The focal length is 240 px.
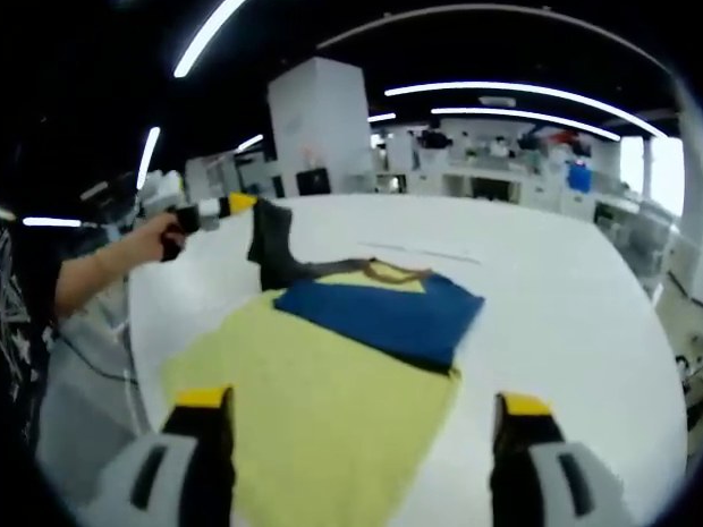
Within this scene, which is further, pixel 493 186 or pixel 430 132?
pixel 430 132

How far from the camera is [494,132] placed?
4809mm

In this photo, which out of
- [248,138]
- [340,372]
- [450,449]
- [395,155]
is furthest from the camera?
[248,138]

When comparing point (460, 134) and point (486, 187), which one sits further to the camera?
point (460, 134)

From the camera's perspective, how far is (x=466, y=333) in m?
0.27

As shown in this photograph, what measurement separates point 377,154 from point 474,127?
15.062ft

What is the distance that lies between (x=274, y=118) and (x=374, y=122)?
132.81 inches

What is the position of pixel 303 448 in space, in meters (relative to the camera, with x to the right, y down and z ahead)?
(-0.045, 0.164, 0.163)

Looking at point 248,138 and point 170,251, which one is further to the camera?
point 248,138

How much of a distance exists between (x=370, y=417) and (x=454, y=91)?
21.558ft

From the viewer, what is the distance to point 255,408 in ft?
0.68

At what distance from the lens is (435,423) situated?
16.9 cm

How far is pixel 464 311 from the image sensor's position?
296mm

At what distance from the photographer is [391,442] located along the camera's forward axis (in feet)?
0.53

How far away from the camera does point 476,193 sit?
2895 millimetres

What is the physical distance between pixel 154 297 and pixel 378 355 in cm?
64.9

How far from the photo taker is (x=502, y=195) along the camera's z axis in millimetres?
2697

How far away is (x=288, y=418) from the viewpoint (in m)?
0.19

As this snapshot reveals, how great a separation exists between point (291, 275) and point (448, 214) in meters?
0.56

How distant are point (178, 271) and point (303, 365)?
68.3 cm

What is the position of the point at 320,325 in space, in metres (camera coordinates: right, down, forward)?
(-0.044, 0.088, 0.325)

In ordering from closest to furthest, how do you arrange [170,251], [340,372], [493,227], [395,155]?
[340,372] → [170,251] → [493,227] → [395,155]

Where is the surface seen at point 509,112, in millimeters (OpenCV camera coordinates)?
(4042, -4077, 4269)
